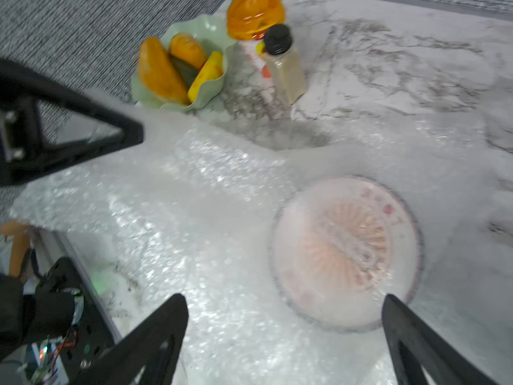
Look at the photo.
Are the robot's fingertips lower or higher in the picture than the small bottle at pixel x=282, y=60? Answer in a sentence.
The robot's fingertips are lower in the picture.
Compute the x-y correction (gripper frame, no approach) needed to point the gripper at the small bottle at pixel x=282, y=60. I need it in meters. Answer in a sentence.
The in-plane displacement from the gripper axis to the small bottle at pixel x=282, y=60 amounts to 0.006 m left and 0.102 m up.
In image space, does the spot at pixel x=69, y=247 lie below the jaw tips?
No.
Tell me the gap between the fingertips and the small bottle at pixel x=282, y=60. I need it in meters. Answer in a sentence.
The straight-line distance between the gripper tips and the small bottle at pixel x=282, y=60 is 0.321 m.
